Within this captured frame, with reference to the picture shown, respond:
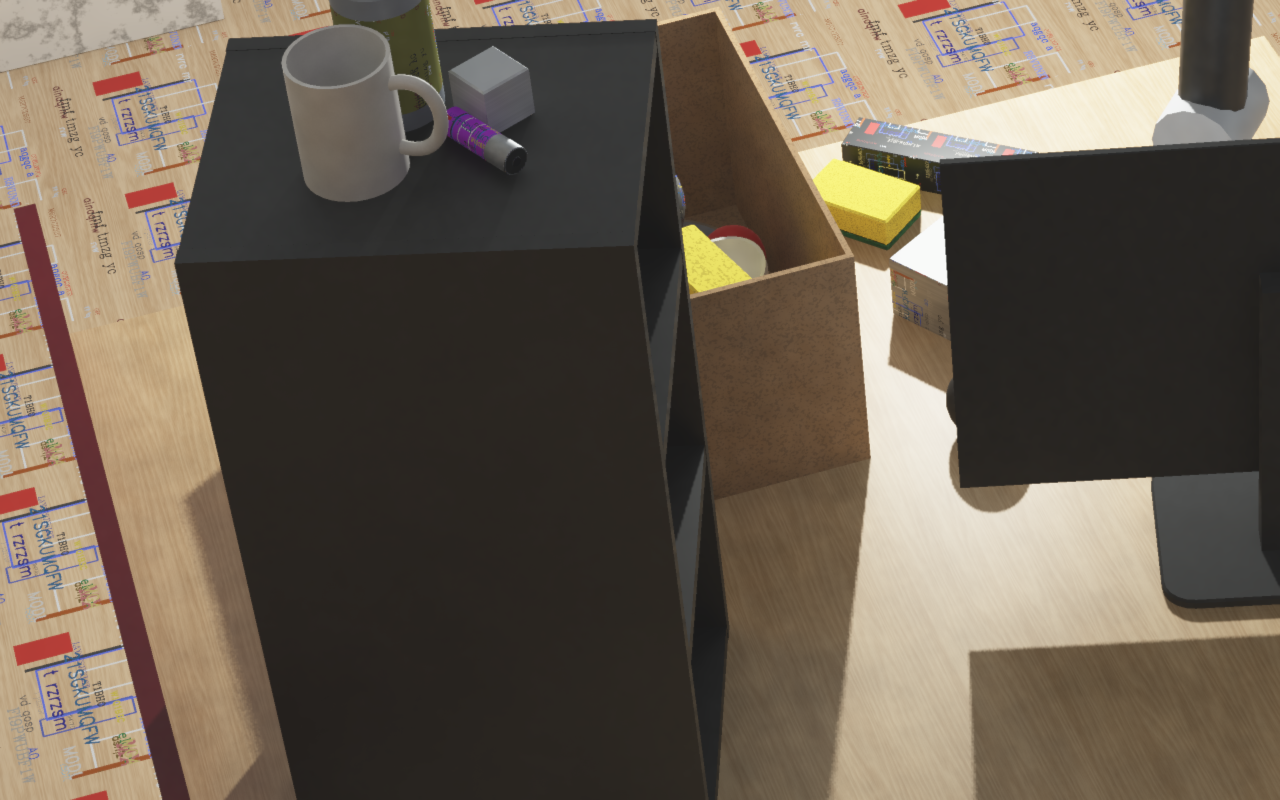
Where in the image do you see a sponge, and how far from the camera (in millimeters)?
(868, 203), 3522 millimeters

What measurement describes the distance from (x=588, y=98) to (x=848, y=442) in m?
0.660

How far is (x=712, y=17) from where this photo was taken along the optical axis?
3.453 meters

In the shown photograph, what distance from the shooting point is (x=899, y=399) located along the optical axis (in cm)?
336.7

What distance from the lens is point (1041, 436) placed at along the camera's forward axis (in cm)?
312.7

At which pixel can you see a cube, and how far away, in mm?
[493, 89], 2674 mm

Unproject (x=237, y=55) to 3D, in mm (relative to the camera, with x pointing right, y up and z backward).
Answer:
(-288, 247, -2802)

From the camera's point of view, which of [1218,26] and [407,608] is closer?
[407,608]

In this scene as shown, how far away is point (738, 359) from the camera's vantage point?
3204mm

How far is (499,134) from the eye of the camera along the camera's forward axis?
2665mm

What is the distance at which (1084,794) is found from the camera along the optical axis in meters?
2.998

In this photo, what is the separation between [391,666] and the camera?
2865 mm

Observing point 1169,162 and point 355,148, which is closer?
point 355,148

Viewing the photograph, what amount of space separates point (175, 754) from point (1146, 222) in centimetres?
83.7

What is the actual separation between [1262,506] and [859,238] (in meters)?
0.550

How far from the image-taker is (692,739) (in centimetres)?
289.5

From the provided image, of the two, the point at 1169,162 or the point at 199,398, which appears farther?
the point at 199,398

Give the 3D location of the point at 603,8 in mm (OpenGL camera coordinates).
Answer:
(-47, 508, -5082)

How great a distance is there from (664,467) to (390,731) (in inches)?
13.21
